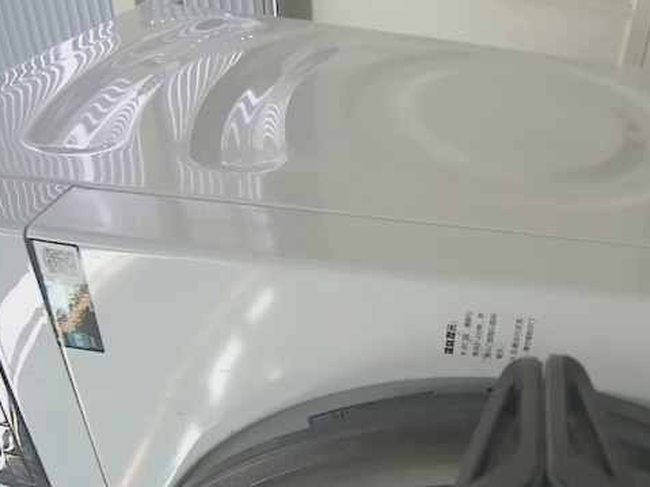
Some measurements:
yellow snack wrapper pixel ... Not found.
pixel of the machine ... column 605, row 190
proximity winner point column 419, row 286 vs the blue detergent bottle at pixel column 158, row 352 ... Blue detergent bottle not visible.
